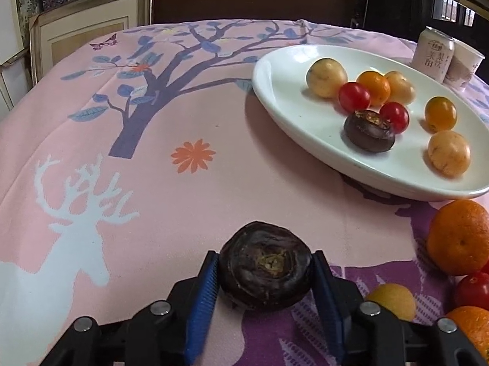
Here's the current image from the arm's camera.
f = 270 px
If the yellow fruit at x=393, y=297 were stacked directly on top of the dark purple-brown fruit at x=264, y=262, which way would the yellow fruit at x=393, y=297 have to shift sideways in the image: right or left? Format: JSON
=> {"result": "left"}
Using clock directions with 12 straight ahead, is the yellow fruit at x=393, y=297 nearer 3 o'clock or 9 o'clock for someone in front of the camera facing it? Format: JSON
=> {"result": "9 o'clock"}
